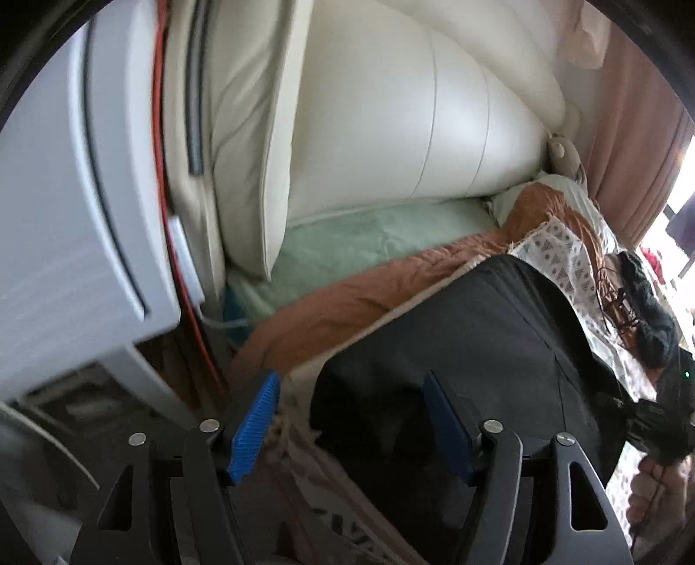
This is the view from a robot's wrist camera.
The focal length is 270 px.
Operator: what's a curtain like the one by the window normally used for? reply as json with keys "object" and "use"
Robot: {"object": "curtain", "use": "covering a window to block light and give privacy"}
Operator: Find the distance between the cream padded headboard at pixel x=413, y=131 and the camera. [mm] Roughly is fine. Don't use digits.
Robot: Three hundred thirty-seven millimetres
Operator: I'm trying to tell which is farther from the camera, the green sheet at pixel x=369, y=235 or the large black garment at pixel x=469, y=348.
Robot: The green sheet
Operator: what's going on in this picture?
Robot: a wide-angle view of a messy bed with a cream padded headboard, a green sheet, brown and patterned bedding and a big piece of black fabric on top, with gripper jaws along the bottom edge.
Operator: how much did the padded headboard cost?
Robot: can't tell from a photo
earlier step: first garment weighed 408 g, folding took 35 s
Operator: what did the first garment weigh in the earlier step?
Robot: it weighed 408 g.
